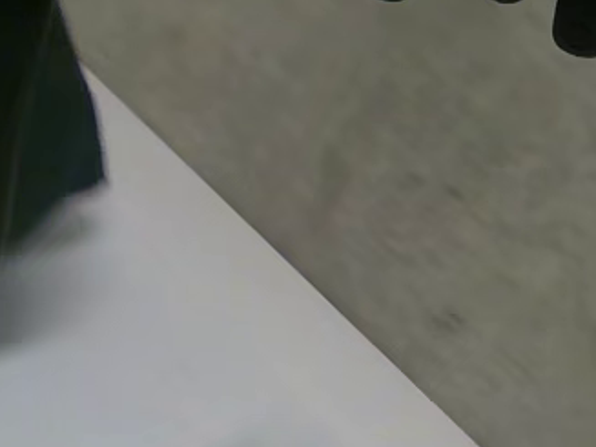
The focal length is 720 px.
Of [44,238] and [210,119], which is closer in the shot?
[44,238]

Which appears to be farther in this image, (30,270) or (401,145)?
(401,145)

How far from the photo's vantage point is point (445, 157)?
0.672 metres

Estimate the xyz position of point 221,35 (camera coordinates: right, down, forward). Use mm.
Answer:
(-79, -197, 773)

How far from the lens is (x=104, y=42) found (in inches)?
33.23

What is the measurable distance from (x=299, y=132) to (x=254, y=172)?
0.068m

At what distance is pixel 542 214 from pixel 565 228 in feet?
0.081

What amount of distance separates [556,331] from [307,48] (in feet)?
1.205

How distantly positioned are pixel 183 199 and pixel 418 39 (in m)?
0.277

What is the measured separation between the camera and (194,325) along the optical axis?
561 mm

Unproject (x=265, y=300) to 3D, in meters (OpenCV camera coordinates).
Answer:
(-0.029, 0.070, 0.661)

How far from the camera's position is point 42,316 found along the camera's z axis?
1.534ft

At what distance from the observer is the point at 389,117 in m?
0.695

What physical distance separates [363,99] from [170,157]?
227mm

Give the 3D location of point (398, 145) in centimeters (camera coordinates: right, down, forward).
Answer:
(9.8, -7.6, 69.3)

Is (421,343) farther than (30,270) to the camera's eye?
Yes

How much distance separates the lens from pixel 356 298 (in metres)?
0.724

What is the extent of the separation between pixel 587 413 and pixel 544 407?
0.039 metres

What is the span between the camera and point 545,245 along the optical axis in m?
0.635

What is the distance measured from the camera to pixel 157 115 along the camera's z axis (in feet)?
2.681

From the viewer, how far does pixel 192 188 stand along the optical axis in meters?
0.762
